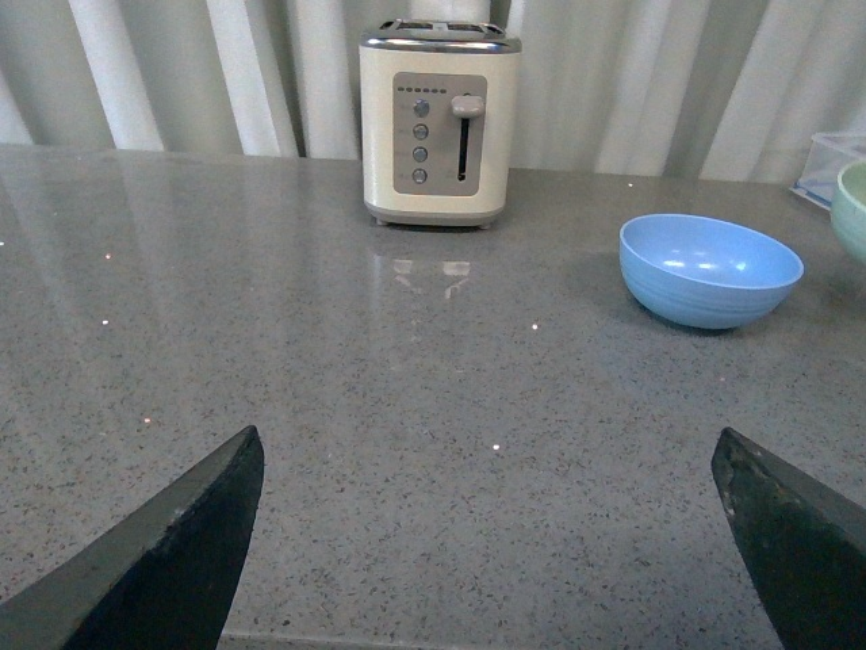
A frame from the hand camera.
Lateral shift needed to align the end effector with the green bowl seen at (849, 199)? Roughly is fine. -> 30 cm right
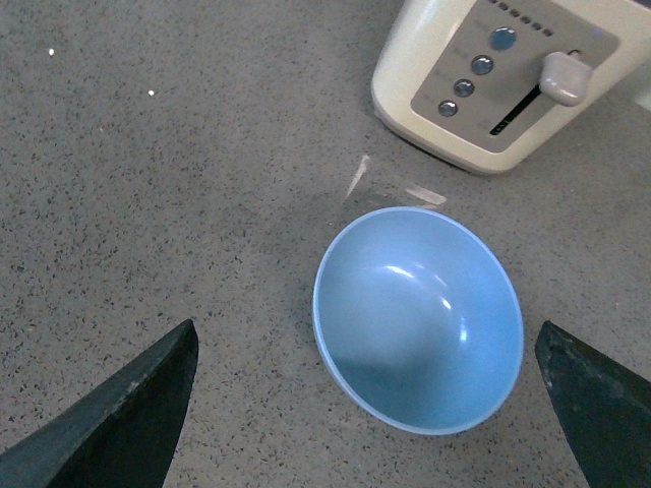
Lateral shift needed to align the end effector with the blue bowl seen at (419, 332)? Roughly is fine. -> 6 cm right
